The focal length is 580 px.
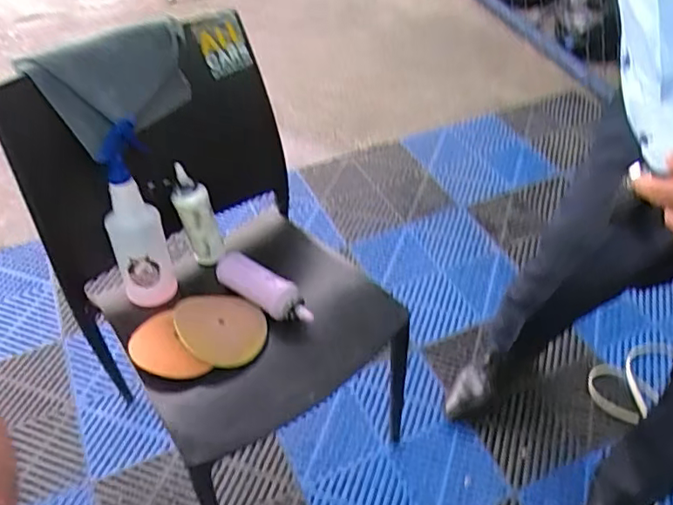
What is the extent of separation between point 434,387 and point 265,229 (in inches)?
22.48

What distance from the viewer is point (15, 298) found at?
5.517ft

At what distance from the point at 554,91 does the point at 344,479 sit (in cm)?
213.7

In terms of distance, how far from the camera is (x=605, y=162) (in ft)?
2.459

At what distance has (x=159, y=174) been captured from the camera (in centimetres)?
104.5

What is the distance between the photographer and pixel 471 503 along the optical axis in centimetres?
122.6

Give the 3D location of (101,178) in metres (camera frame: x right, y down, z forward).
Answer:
(-0.383, -0.121, 0.950)

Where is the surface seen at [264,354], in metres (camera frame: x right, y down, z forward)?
(-0.118, 0.168, 0.958)

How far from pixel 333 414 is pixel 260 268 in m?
0.498

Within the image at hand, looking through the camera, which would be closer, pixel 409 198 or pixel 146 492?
pixel 146 492

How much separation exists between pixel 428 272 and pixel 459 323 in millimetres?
203

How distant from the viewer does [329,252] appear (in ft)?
3.713

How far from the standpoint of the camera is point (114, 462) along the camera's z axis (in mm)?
1315

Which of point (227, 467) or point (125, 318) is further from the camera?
point (227, 467)

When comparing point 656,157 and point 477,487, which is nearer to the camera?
point 656,157

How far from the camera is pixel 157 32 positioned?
101.5 cm

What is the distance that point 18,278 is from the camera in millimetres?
1719

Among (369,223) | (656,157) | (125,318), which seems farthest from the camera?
(369,223)

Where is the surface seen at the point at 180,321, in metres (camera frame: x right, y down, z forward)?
(-0.254, 0.113, 0.948)

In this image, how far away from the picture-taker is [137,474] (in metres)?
1.291

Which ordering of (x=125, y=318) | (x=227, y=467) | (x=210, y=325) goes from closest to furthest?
(x=210, y=325) < (x=125, y=318) < (x=227, y=467)

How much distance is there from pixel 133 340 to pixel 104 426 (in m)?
0.554

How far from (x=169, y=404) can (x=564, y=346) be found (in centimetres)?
99.6
